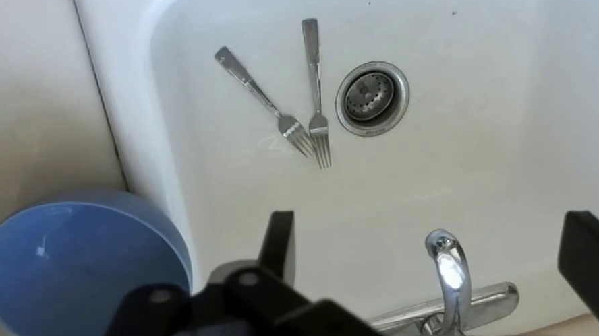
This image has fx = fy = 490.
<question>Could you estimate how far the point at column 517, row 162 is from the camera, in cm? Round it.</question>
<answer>~79 cm</answer>
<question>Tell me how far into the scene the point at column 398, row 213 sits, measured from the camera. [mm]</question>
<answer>~785 mm</answer>
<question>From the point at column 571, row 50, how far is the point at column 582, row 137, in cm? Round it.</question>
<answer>~12 cm</answer>
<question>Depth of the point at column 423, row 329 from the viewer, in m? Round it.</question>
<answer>~0.63 m</answer>
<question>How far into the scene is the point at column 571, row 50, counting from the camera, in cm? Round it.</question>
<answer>~66 cm</answer>
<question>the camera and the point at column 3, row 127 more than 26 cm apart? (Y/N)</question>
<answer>Y</answer>
